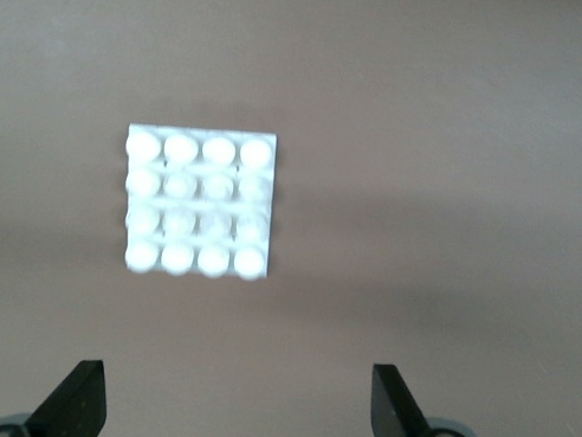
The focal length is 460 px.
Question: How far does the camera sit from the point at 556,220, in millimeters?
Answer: Approx. 429 millimeters.

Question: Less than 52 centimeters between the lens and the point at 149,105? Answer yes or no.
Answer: Yes.

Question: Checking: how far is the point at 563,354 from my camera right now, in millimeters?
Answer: Approx. 461 millimeters.

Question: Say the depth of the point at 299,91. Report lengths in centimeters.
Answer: Approx. 39.1 centimeters.

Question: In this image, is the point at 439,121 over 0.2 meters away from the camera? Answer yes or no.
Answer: Yes.

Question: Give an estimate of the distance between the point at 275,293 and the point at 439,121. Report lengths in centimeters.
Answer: Approx. 21.4 centimeters.

